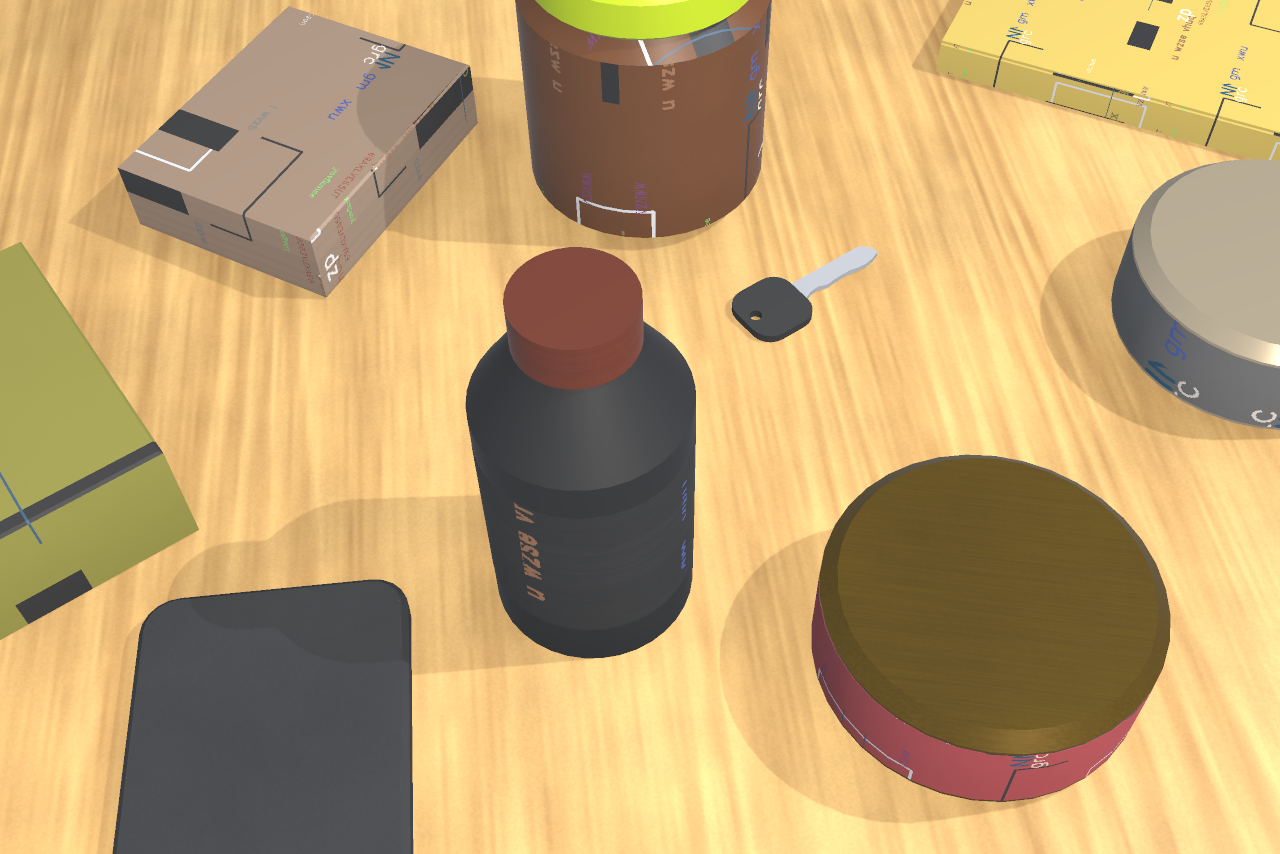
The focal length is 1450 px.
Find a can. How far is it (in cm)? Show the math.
Position in the image: (987, 627)
Edge pixels: (825, 547), (1142, 706)
Size in pixels = √((1142 - 825)² + (706 - 547)²) = 355 px
Real size ≈ 8.3 cm
Distance = focal length · real size / size in pixels = 1450 · 8.3 / 355 = 33.9 cm
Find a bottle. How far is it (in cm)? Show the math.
Position in the image: (585, 458)
Edge pixels: (473, 452), (695, 452)
Size in pixels = 695 - 473 = 222 px
Real size ≈ 5.1 cm
Distance = focal length · real size / size in pixels = 1450 · 5.1 / 222 = 33.3 cm
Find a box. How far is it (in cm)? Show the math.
Position in the image: (302, 148)
Edge pixels: (207, 249), (389, 39)
Size in pixels = √((389 - 207)² + (249 - 39)²) = 278 px
Real size ≈ 9.7 cm
Distance = focal length · real size / size in pixels = 1450 · 9.7 / 278 = 50.6 cm
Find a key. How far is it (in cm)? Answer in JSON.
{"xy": [791, 300], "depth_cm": 45.4}
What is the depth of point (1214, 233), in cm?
42.4
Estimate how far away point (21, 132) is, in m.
0.514
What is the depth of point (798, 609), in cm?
38.9
